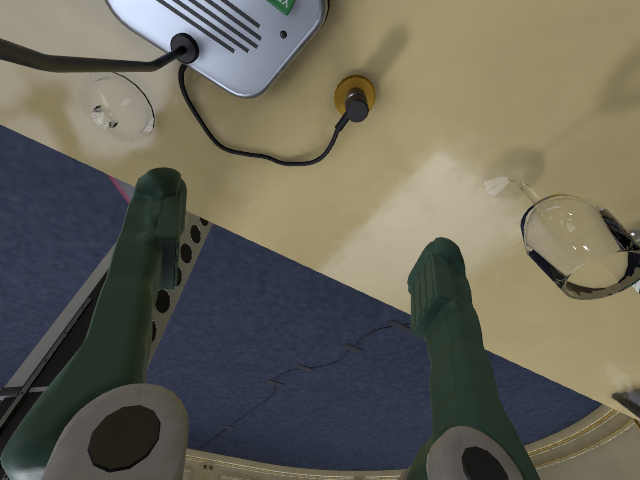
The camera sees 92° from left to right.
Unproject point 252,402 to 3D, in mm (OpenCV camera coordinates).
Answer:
(-592, 1426, 2728)

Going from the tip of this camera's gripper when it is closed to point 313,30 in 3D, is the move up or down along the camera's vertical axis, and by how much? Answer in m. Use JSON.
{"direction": "up", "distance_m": 0.169}

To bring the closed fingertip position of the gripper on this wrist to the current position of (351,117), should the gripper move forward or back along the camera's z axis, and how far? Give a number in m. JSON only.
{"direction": "forward", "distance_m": 0.153}

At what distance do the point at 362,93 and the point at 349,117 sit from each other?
0.096 ft

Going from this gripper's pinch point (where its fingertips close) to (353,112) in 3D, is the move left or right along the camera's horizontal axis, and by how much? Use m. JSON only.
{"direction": "right", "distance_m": 0.036}

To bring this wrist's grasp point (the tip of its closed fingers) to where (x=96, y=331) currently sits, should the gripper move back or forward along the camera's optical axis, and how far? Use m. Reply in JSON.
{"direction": "back", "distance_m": 0.073}

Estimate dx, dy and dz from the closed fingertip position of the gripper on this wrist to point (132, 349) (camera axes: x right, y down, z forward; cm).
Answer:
(-3.3, 2.5, -7.4)

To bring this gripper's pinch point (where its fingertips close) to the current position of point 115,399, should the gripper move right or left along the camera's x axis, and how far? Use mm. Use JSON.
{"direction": "left", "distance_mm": 29}

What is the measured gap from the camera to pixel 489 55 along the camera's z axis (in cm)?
29.2

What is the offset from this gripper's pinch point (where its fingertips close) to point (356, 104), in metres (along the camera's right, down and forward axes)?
(0.038, -0.119, 0.145)

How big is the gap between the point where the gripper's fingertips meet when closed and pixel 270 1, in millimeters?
209

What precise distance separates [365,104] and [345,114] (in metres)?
0.030

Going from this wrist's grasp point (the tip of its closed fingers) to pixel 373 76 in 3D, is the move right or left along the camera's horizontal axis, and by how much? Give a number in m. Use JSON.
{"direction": "right", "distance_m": 0.057}

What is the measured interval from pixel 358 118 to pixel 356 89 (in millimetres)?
34

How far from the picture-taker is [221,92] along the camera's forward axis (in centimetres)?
31.8

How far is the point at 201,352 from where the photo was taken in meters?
2.171

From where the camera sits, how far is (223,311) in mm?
1848

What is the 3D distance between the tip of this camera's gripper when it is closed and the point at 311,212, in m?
0.282

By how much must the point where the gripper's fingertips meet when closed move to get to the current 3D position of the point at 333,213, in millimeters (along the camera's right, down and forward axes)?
(23, -32, 281)

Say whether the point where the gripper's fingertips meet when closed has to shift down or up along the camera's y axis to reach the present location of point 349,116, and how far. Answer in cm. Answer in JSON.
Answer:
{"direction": "up", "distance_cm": 11.1}
